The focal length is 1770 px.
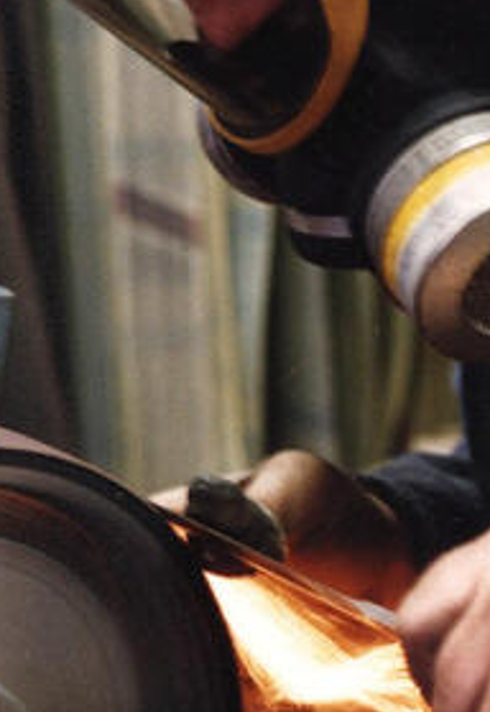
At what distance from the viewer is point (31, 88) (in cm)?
104

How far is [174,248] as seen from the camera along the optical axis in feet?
3.50

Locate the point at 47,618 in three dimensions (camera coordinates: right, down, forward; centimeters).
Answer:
(-12, 16, 106)

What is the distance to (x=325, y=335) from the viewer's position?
1101mm

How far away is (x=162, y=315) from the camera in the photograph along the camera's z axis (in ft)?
3.51

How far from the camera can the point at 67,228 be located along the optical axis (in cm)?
103

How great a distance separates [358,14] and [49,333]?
256mm

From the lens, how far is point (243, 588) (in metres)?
1.08

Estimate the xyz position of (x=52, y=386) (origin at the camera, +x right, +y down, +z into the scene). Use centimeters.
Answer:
(-11, 2, 104)

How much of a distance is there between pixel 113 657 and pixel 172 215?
27cm

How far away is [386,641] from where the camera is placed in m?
1.10

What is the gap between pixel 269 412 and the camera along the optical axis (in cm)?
110

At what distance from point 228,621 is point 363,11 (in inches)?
14.7

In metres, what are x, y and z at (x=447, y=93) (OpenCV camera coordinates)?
(0.12, -0.15, 1.05)

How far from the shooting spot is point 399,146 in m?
1.04

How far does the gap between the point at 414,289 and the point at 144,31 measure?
0.22 m

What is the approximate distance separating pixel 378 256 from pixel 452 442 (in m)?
0.17

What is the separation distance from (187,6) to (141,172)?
10cm
